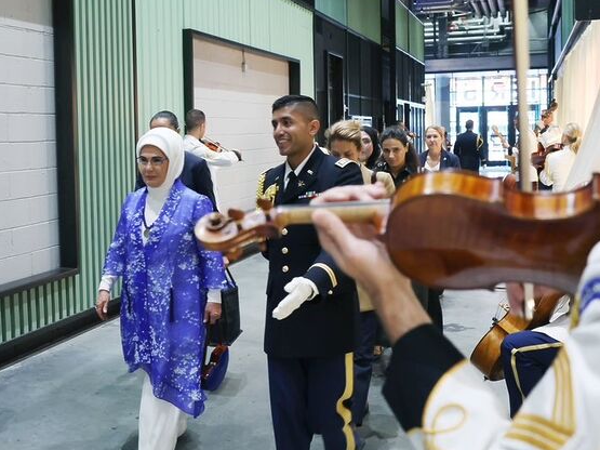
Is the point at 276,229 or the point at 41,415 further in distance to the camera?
the point at 41,415

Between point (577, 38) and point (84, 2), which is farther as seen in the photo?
point (577, 38)

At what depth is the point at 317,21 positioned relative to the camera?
11513 mm

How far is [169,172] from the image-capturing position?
339 centimetres

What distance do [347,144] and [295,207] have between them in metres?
3.37

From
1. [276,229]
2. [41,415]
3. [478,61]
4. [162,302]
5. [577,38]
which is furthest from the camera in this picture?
[478,61]

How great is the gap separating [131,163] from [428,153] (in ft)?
8.37

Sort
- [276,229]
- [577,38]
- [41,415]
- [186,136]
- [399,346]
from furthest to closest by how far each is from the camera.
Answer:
[577,38] > [186,136] > [41,415] > [276,229] > [399,346]

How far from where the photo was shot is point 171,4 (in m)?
7.21

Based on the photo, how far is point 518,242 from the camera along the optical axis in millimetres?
981

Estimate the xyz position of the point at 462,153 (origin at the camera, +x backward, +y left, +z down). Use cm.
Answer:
(-1309, -277, -123)

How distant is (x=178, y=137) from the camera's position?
353cm

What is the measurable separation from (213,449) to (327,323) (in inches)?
48.2

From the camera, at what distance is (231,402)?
169 inches

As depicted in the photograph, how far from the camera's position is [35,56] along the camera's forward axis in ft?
17.9

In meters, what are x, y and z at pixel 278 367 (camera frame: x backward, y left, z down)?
(-2.81, 0.08, 0.53)

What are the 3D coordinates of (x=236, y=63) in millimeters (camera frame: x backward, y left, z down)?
(-8933, 747, -1889)

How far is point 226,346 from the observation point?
428cm

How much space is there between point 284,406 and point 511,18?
1.89 metres

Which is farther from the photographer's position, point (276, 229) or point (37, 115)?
point (37, 115)

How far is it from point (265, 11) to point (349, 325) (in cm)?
731

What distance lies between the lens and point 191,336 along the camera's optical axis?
333 cm

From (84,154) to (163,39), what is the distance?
5.64ft
